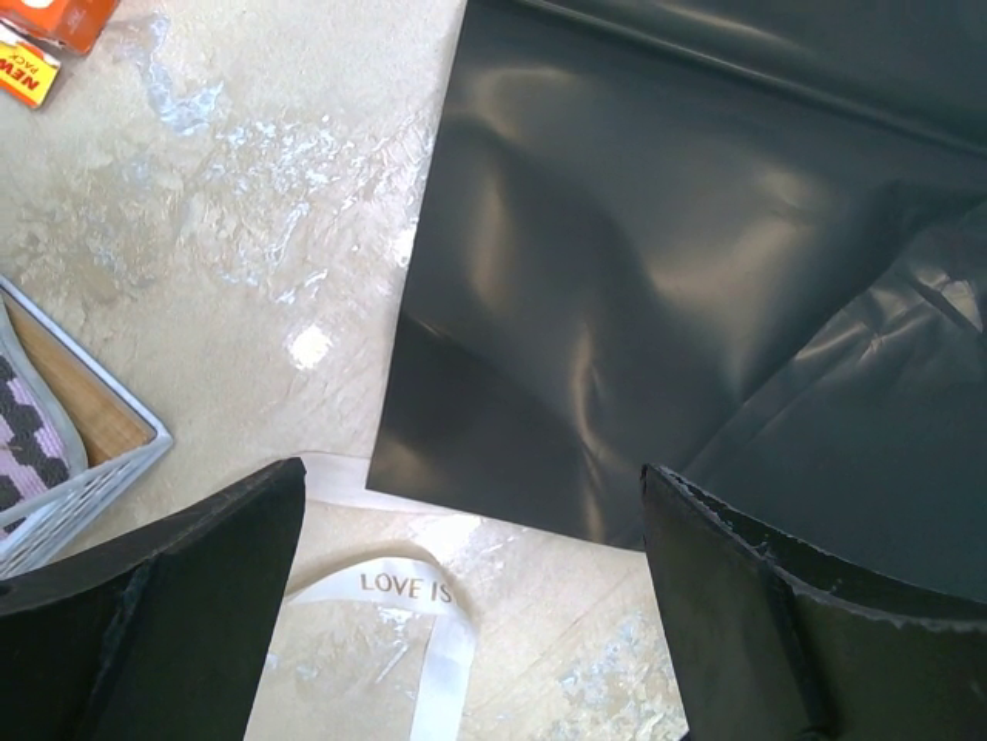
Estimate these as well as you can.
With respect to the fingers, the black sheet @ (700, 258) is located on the right.
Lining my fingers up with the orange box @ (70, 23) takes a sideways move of 6.9 inches left.
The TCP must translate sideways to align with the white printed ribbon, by 1.5 inches left.
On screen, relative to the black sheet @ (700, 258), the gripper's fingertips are lower.
